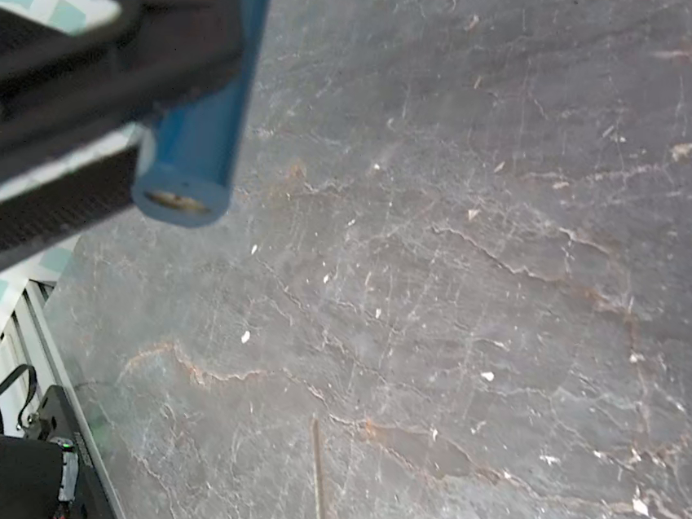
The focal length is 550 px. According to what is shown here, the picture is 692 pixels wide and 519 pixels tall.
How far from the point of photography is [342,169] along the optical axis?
0.35 meters

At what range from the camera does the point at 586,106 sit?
25.2 cm

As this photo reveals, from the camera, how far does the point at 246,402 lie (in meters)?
0.33

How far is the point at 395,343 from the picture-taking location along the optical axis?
27.6cm

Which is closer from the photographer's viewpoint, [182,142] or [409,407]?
[182,142]

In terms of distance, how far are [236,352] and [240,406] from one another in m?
0.04

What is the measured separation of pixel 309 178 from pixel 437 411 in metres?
0.18

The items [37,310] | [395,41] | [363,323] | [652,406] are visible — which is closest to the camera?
[652,406]

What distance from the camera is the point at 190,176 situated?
3.05 inches

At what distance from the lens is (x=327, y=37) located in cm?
40.8

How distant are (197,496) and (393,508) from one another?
149 millimetres

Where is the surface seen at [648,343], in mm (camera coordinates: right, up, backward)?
(111, -29, -202)

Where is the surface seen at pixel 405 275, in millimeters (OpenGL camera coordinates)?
(31, -8, -287)

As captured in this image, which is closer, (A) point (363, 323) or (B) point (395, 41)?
(A) point (363, 323)

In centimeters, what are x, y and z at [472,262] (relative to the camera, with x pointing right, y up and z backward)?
(6.0, -0.2, -26.2)

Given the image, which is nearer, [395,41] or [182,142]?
[182,142]

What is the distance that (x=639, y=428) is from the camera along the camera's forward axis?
195 mm

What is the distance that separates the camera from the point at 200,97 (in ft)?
0.24

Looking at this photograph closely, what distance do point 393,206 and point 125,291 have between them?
0.955ft

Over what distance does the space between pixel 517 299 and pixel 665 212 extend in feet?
0.21

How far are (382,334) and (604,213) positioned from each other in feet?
0.38

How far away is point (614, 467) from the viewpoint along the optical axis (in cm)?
19.6

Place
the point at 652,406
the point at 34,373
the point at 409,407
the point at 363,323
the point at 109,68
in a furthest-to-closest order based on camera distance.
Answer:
the point at 34,373, the point at 363,323, the point at 409,407, the point at 652,406, the point at 109,68
